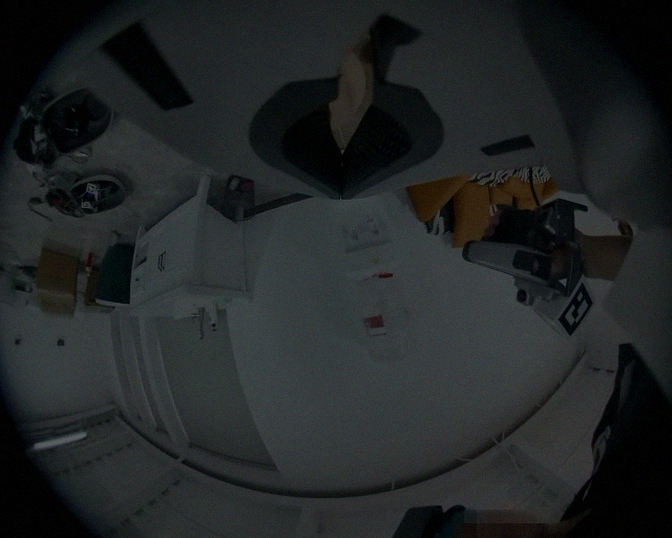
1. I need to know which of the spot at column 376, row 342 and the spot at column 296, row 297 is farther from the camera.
The spot at column 296, row 297.
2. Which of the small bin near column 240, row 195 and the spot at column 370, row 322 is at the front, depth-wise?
The spot at column 370, row 322.
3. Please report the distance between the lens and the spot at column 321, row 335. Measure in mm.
Approx. 998 millimeters.
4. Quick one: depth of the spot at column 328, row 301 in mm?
Approx. 1039 millimeters.
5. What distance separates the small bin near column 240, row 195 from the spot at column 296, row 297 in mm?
Approx. 822 millimeters.
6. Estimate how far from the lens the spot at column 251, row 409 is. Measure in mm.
Approx. 916 millimeters.
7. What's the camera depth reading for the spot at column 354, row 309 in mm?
Approx. 1016 millimeters.
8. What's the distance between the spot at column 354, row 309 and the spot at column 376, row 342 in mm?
Approx. 296 millimeters.
